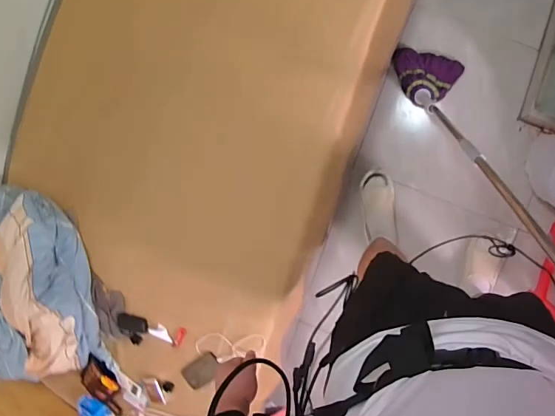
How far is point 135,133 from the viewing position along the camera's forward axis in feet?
3.930

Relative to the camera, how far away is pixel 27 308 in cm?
118.5

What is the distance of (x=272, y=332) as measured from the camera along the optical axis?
116.5 centimetres

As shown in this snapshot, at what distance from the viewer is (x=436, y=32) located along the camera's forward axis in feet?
4.189

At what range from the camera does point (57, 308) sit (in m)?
1.231

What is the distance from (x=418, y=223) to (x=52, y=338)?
1213 millimetres

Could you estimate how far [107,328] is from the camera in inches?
51.30

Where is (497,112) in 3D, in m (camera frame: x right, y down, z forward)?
(0.667, -0.298, 1.253)

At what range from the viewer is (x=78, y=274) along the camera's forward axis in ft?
4.243

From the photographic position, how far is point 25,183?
4.624ft

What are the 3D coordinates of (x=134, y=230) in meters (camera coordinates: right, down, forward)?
(-0.412, 0.065, 1.249)

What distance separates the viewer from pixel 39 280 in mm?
1213

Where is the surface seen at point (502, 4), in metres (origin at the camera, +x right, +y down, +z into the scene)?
(0.677, -0.648, 1.192)
